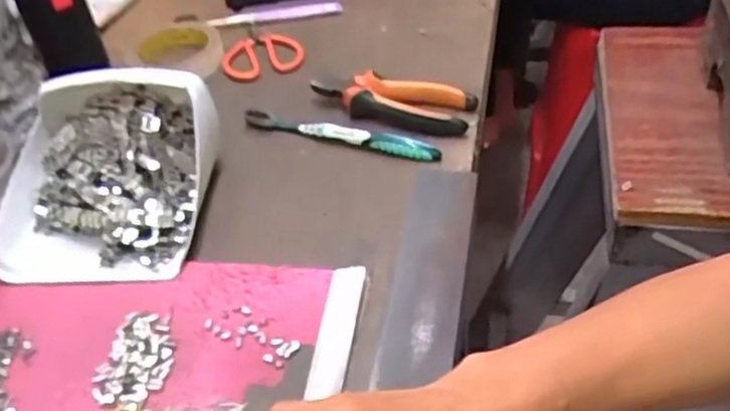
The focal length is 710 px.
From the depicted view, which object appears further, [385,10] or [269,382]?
[385,10]

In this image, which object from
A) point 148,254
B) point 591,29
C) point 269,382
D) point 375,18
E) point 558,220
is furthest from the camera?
point 591,29

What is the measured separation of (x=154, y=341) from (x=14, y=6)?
0.39 m

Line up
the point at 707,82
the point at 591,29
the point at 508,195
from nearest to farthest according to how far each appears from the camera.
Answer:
1. the point at 707,82
2. the point at 591,29
3. the point at 508,195

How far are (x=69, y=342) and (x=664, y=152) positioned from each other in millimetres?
513

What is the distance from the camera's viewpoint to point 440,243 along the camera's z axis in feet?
1.72

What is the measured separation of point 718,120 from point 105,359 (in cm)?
56.4

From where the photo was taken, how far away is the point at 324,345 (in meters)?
0.46

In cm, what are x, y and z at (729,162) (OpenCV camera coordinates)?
(30.7, -3.6, 60.4)

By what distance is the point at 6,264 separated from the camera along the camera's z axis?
530 mm

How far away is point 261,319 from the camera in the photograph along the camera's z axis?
18.73 inches

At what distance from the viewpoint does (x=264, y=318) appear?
1.564 ft

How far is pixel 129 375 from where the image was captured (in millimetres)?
449

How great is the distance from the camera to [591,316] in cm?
40.8

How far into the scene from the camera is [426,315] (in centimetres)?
47.2

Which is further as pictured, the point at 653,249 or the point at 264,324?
the point at 653,249

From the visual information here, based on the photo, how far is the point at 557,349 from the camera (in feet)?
1.27

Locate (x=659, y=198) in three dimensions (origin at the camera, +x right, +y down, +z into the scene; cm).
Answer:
(24.3, -0.5, 59.1)

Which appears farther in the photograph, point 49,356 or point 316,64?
point 316,64

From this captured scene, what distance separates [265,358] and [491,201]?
118.1 cm

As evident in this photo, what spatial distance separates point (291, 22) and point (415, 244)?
1.255 feet

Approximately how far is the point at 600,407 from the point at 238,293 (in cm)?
24.7

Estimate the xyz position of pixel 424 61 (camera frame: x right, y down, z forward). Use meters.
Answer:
(0.066, -0.157, 0.786)
